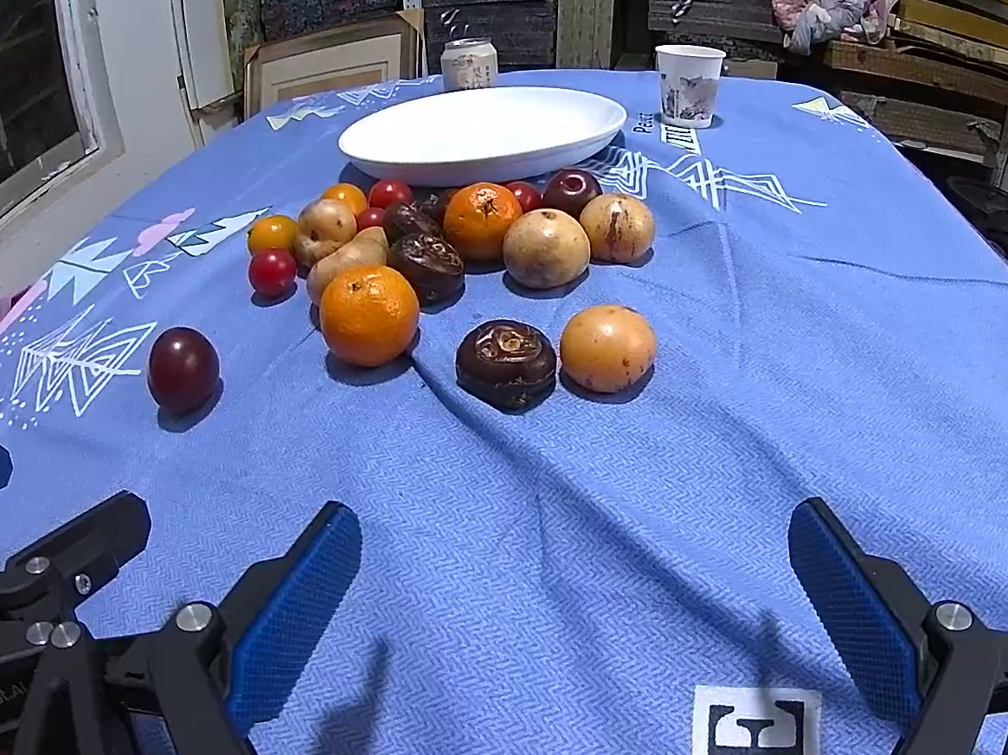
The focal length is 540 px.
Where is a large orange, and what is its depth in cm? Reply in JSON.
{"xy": [369, 309], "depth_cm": 21.6}
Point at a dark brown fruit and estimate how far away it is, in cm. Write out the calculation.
Location: (504, 363)
Edge pixels: (456, 365), (555, 365)
Span in the image = 555 − 456 = 99 px
Physical span ≈ 4.0 cm
Depth = focal length × physical span ÷ span in the image = 540 × 4.0 ÷ 99 = 21.8 cm
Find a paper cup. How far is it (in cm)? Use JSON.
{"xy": [691, 71], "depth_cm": 47.3}
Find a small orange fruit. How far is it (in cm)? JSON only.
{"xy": [479, 215], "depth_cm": 28.4}
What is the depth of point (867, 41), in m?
1.099
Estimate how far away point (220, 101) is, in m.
1.312
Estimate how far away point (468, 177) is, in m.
0.359
